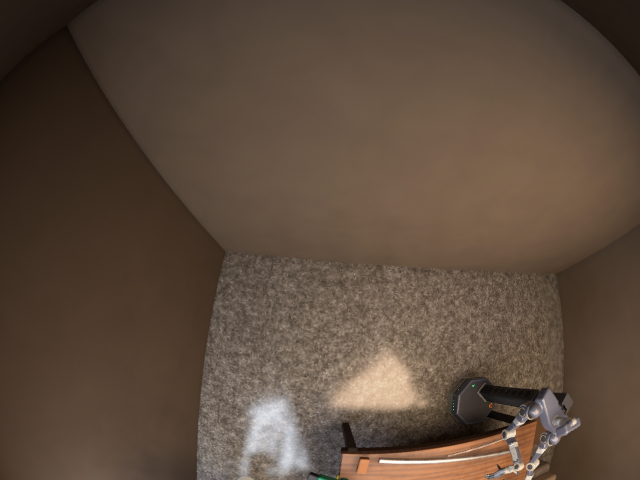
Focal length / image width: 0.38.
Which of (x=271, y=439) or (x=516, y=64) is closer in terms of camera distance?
(x=516, y=64)

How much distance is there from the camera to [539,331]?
2.16 m

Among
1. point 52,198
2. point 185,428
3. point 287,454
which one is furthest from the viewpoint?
point 287,454

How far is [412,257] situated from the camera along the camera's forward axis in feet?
7.74

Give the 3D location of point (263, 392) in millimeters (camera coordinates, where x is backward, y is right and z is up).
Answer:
(-2085, -564, -1523)

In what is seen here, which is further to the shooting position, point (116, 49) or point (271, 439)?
point (271, 439)

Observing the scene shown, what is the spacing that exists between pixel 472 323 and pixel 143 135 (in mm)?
3404

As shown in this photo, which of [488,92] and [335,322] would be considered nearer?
[488,92]

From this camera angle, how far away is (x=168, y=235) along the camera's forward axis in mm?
1635

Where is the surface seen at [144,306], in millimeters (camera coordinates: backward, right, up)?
(-1357, -1214, -460)

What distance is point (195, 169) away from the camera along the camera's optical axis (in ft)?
4.59

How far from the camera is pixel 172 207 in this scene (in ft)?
5.43

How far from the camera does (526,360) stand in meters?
2.03

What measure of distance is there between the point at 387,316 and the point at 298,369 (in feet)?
3.46

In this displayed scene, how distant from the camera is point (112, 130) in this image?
3.030ft

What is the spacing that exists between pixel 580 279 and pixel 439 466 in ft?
9.86

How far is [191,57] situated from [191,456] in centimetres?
324.7

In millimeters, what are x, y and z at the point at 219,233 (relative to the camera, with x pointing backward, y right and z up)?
(-2285, -990, 64)

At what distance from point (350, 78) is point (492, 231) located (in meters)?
1.69

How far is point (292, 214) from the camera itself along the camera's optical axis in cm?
182.7

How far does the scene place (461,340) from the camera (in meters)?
2.24

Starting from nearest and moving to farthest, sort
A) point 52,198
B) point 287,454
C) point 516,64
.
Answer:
point 516,64 < point 52,198 < point 287,454

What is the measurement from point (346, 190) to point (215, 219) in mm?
1207
